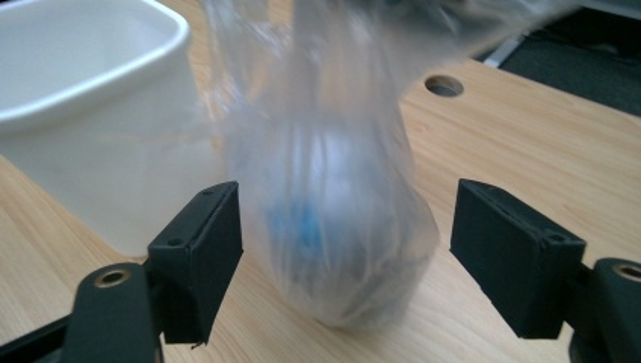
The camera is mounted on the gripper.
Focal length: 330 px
farther object (the spot at (191, 112) | the spot at (504, 139)) ... spot at (504, 139)
deeper of the spot at (638, 144) and the spot at (142, 71) ... spot at (638, 144)
direct distance the spot at (638, 144)–the spot at (70, 132) (cm) ... 51
the spot at (70, 132)/the spot at (479, 335) closer to camera ... spot at (70, 132)
direct distance the spot at (191, 112)–the spot at (504, 139) (cm) ... 33
the spot at (203, 301) camera depth (cm) ... 7
